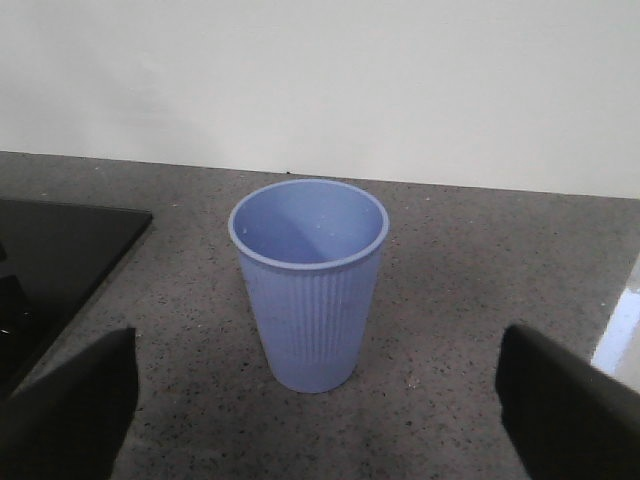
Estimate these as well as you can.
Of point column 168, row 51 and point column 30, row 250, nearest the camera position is point column 30, row 250.
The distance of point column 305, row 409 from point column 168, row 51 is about 35.3 centimetres.
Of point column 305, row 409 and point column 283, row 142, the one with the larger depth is point column 283, row 142.
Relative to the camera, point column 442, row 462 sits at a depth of 25.5 centimetres.
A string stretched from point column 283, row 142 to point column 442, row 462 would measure 33.8 centimetres.
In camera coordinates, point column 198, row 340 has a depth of 32.4 centimetres.
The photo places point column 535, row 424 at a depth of 9.0 centimetres.
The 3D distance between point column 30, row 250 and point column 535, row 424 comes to 41.0 centimetres.
